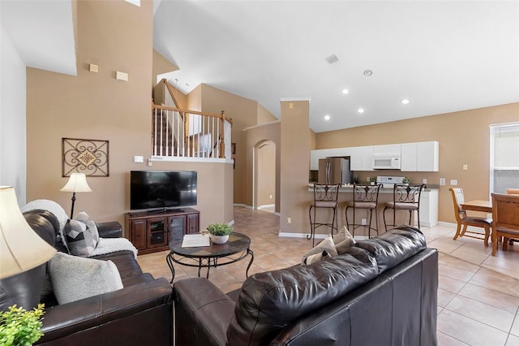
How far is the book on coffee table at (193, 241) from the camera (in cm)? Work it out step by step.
Opposite edges: (181, 241), (210, 240)
True size ≈ 30.4 cm
Size in pixels = sqrt((210 - 181)^2 + (241 - 240)^2) = 29 px
Focal length ≈ 240 px
Depth = focal length * true size / size in pixels = 240 * 30.4 / 29 = 251.6 cm
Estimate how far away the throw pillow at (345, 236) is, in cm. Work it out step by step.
Opposite edges: (333, 239), (354, 239)
True size ≈ 15.6 cm
Size in pixels = 354 - 333 = 21 px
Depth = focal length * true size / size in pixels = 240 * 15.6 / 21 = 178.3 cm
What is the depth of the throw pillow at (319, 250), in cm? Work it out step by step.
Opposite edges: (301, 262), (337, 251)
True size ≈ 24.4 cm
Size in pixels = sqrt((337 - 301)^2 + (262 - 251)^2) = 38 px
Depth = focal length * true size / size in pixels = 240 * 24.4 / 38 = 154.1 cm
